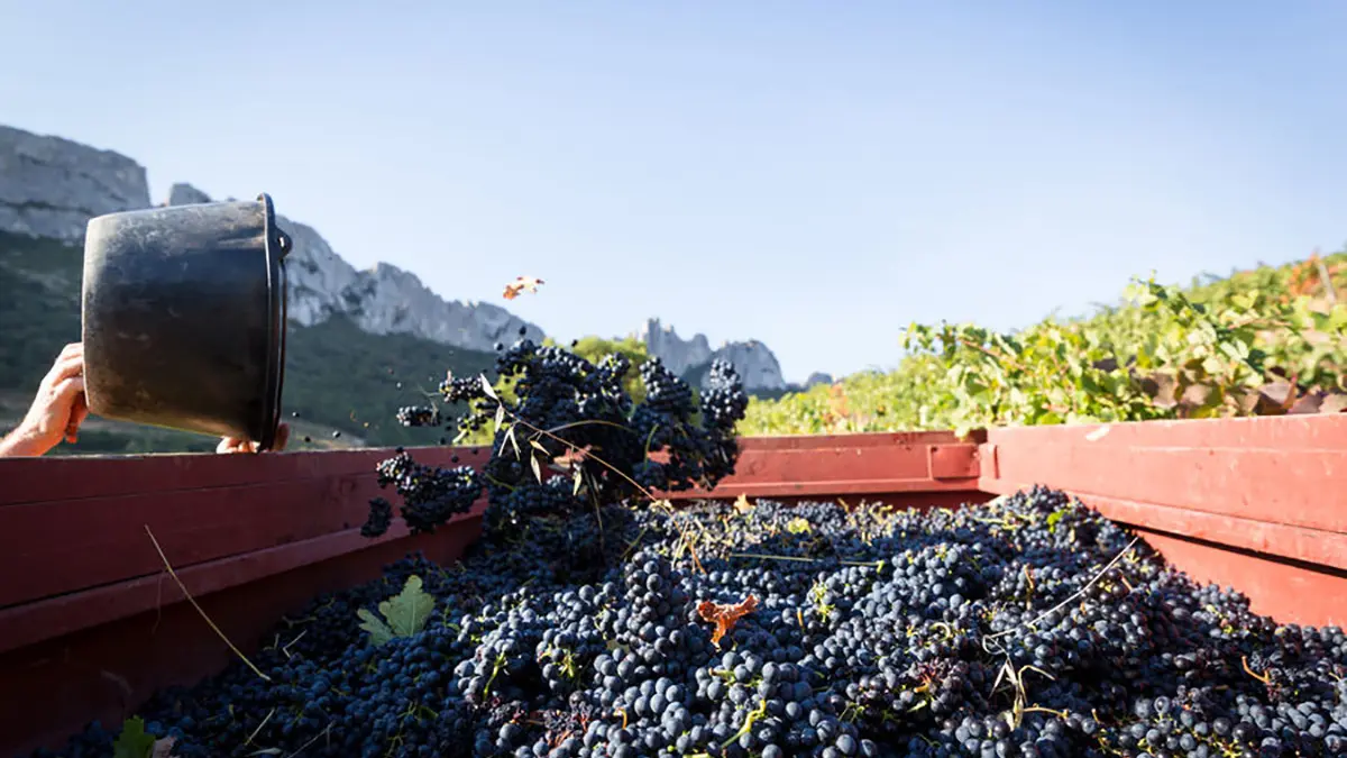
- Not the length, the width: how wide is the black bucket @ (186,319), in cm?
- My estimate is 30.0 cm.
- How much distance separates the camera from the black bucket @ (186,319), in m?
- 1.149 m, roughly.
